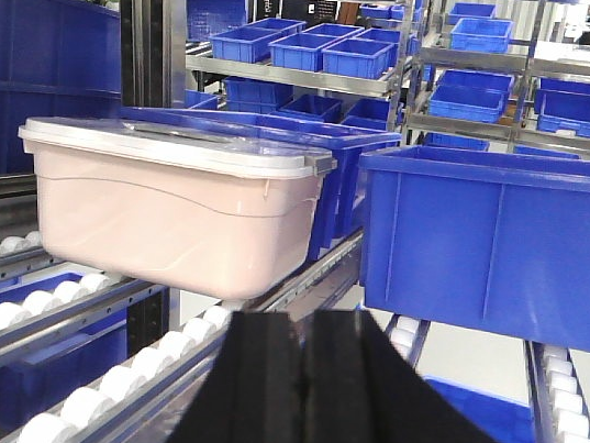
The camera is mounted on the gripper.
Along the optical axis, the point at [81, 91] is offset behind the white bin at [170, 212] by 40.6 cm.
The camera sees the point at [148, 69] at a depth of 91.0 cm.
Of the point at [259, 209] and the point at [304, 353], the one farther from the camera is the point at [259, 209].
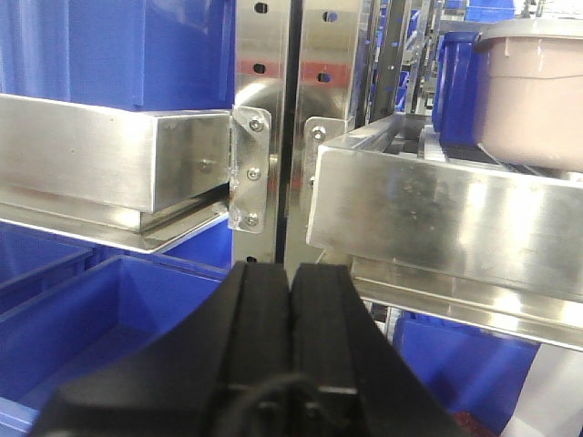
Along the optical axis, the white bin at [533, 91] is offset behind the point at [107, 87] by 8.5 cm.
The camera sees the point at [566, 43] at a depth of 45.9 cm.
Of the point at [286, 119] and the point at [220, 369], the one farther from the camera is the point at [286, 119].
